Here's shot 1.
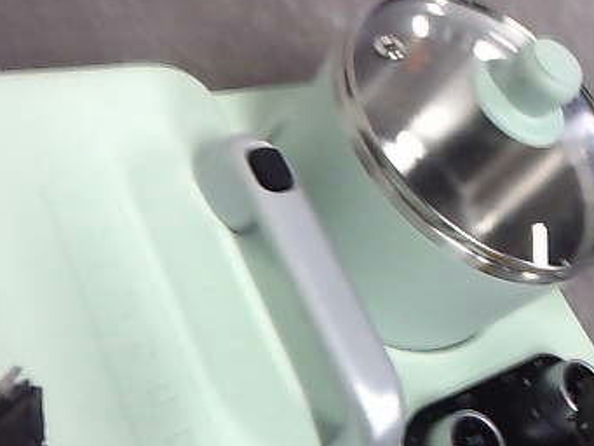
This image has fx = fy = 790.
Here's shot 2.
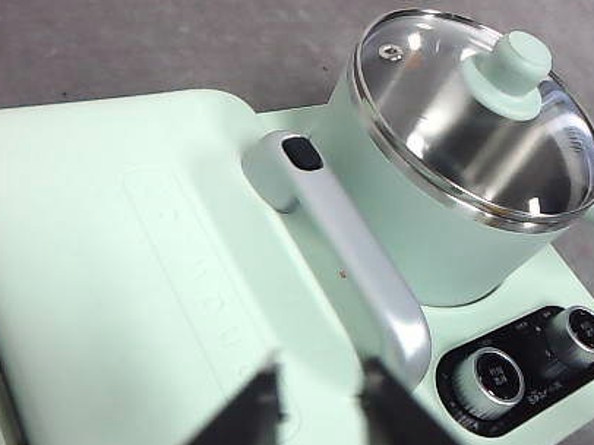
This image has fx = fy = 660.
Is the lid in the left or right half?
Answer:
right
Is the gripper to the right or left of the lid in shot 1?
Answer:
left
